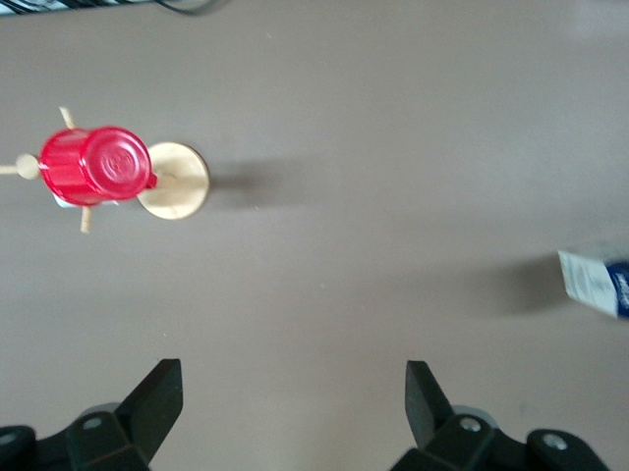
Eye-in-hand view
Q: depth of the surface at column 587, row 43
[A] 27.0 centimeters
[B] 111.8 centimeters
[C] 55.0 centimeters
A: [C]
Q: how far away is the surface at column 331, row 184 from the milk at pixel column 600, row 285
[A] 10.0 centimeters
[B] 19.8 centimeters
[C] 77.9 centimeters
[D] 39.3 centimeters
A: [D]
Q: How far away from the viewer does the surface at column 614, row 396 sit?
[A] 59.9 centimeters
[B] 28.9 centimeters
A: [A]
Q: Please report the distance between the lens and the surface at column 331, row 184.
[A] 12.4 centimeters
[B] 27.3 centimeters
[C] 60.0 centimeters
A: [C]
